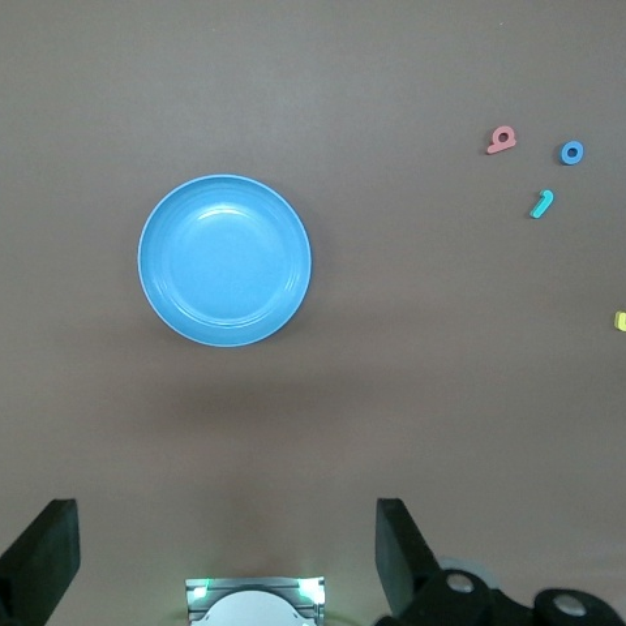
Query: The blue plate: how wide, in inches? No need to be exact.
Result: Maybe 8 in.
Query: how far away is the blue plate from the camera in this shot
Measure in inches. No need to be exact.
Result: Somewhere near 23 in.
